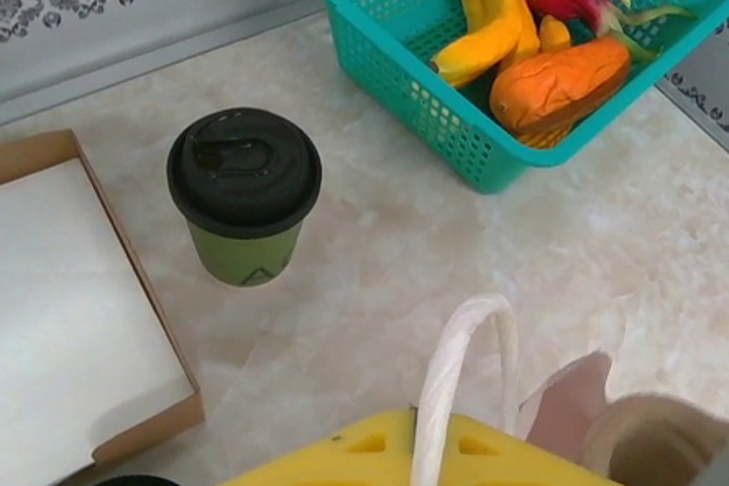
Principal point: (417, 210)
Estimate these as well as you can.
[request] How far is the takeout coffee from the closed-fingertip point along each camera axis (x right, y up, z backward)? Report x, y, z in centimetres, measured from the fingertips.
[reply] (-9.7, 4.4, -26.4)
